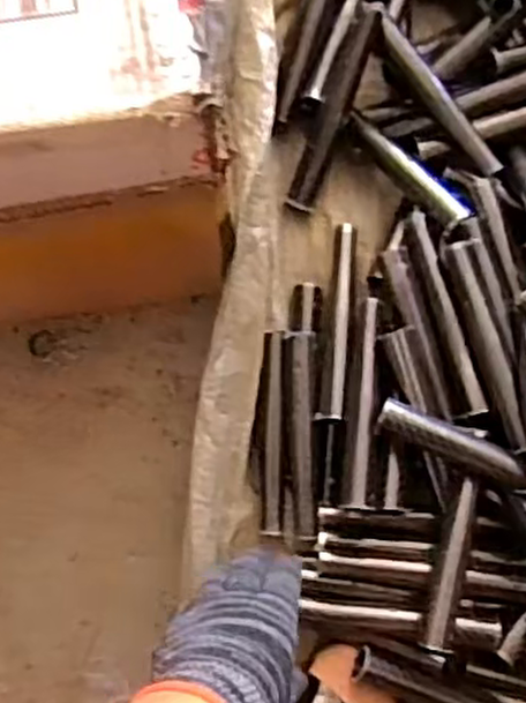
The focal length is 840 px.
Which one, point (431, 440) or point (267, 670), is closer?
point (267, 670)

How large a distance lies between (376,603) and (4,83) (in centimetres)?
40.4

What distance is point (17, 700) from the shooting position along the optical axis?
607mm

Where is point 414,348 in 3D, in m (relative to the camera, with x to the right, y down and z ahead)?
(0.106, -0.002, 0.594)

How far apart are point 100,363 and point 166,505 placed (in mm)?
121

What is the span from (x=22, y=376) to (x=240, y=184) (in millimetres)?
224

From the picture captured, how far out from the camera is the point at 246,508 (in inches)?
24.07

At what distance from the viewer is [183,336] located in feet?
2.138

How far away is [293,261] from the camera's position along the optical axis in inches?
26.38

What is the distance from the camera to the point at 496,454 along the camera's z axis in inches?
21.59

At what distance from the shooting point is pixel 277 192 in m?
0.663

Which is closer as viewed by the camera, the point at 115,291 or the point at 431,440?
the point at 431,440

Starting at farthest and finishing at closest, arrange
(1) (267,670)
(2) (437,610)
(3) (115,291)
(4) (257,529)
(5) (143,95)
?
(3) (115,291), (4) (257,529), (2) (437,610), (1) (267,670), (5) (143,95)

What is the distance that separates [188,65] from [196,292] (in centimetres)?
30.7

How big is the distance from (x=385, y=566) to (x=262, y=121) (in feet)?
1.047

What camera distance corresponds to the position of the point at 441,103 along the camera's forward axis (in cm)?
62.9

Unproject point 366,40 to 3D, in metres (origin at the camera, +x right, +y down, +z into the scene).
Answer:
(0.074, -0.221, 0.623)

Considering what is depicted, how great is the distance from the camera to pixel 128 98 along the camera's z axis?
1.226 ft

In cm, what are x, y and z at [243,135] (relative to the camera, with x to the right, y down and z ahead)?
(-1.3, -14.7, 59.4)

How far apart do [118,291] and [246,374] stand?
0.141 m

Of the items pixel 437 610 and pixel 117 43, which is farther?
pixel 437 610

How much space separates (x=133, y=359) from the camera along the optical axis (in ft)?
2.143

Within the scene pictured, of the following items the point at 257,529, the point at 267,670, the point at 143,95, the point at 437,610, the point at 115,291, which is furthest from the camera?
the point at 115,291
